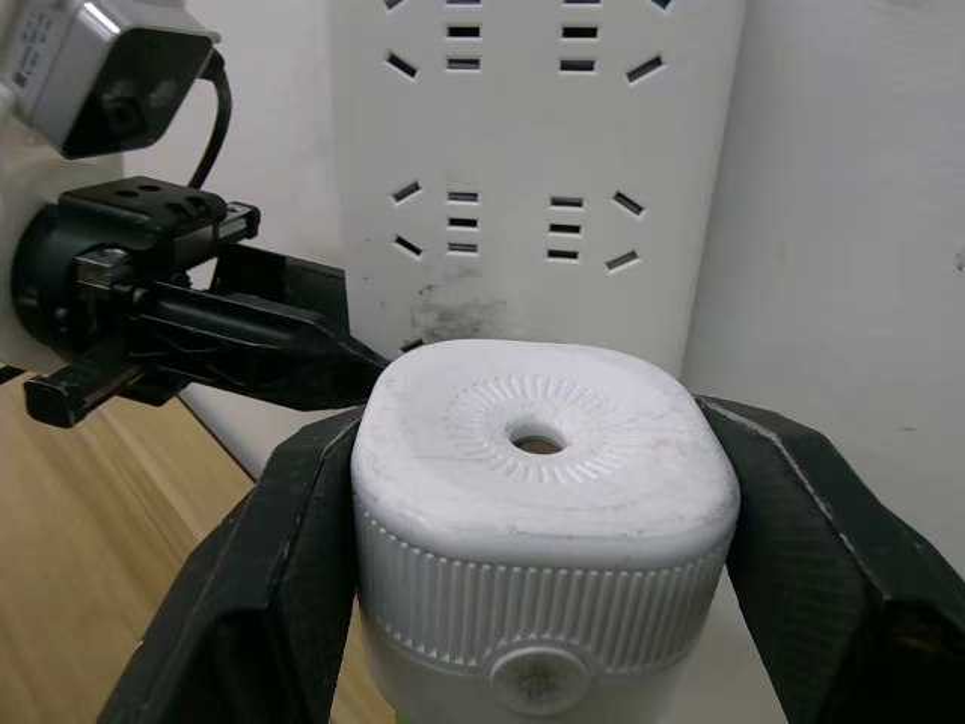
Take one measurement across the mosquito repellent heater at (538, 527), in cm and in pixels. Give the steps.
Real span ≈ 4.9 cm
Edge pixels: (356, 527), (735, 527)
Span in the image = 735 - 356 = 379 px
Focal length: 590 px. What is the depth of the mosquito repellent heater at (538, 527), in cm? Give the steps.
Distance = focal length * real span / span in the image = 590 * 4.9 / 379 = 7.6 cm
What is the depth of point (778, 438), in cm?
7.9
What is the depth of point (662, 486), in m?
0.075
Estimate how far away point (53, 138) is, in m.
0.137
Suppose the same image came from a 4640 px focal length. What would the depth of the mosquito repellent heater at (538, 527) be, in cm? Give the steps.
Distance = focal length * real span / span in the image = 4640 * 4.9 / 379 = 60.0 cm
